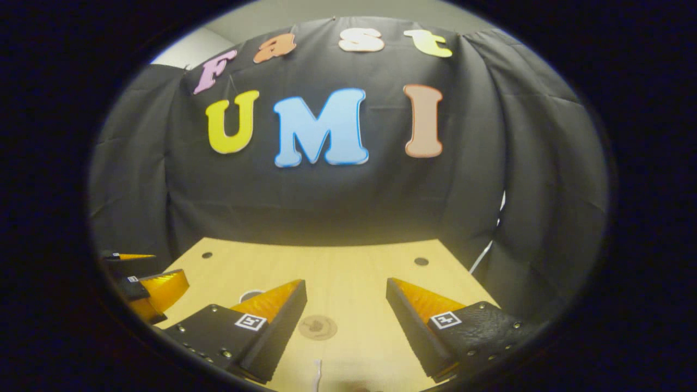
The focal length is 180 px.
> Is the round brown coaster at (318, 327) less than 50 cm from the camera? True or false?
true
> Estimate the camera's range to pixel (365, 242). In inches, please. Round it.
It's about 28 in away.
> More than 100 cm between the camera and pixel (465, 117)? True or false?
false
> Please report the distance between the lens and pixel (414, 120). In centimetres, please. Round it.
51 cm from the camera.
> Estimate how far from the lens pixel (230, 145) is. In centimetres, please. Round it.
It's 56 cm away.
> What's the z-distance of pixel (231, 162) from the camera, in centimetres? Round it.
Depth: 58 cm.
